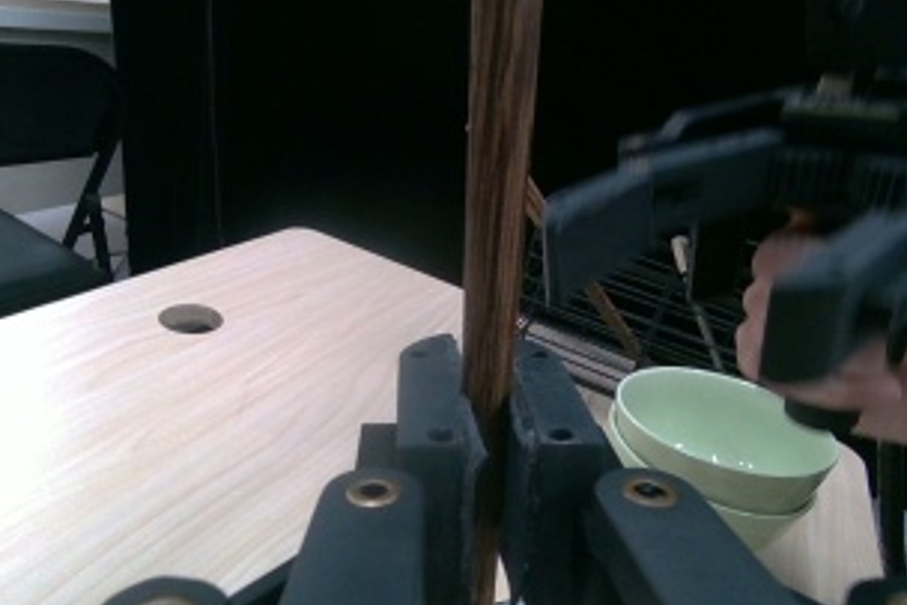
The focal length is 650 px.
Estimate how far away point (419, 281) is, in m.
0.67
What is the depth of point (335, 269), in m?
0.66
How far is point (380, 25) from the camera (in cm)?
121.5
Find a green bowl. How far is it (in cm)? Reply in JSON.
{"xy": [702, 424], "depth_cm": 42.0}
